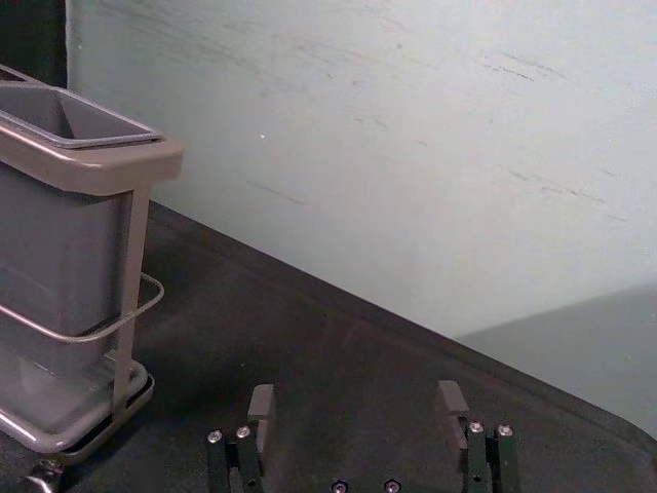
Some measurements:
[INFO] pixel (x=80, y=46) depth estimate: 30.1 inches.
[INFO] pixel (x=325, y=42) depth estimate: 24.8 inches.
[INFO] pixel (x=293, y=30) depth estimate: 25.1 inches.
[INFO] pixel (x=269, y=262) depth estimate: 16.9 inches.
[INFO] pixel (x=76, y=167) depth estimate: 5.2 inches.
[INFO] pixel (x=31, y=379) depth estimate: 8.6 inches.
